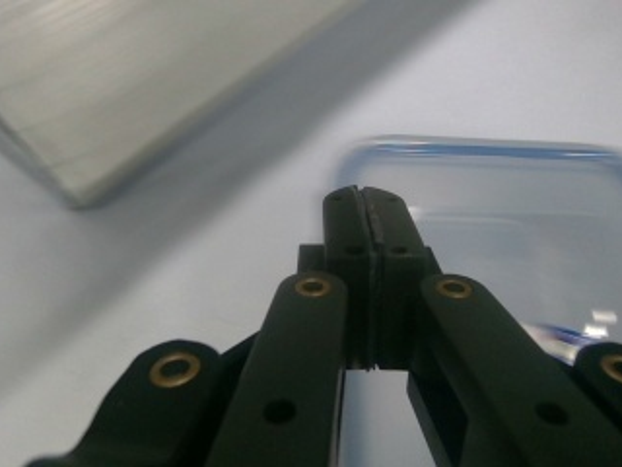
- 3D distance between pixel x=593, y=57 and pixel x=43, y=409: 359 millimetres
- pixel x=593, y=57 depth value: 265 millimetres
- far object pixel x=391, y=273 vs pixel x=131, y=287: pixel x=131, y=287
- lens-to-pixel x=300, y=209 distance: 213 millimetres
- pixel x=43, y=409 depth (from camera): 175 millimetres
- pixel x=181, y=207 depth estimate: 209 millimetres
